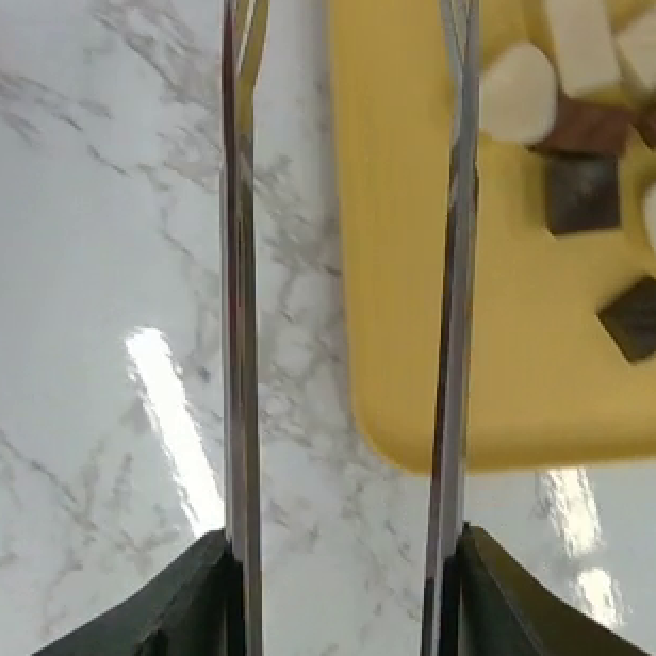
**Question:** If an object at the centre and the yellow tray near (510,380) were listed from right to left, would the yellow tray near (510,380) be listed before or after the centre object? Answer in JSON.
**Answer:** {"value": "before"}

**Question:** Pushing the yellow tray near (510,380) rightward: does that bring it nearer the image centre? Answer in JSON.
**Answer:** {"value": "no"}

